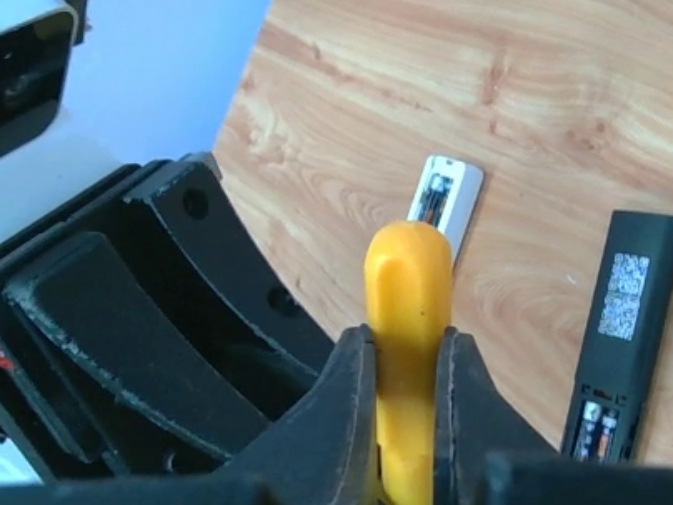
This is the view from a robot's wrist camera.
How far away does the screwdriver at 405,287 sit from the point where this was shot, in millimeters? 137
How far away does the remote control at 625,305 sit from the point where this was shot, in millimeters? 335
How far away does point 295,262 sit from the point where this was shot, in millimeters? 584
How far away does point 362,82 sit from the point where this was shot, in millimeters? 561
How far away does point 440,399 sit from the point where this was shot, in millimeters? 102
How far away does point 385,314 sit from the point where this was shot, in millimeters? 139
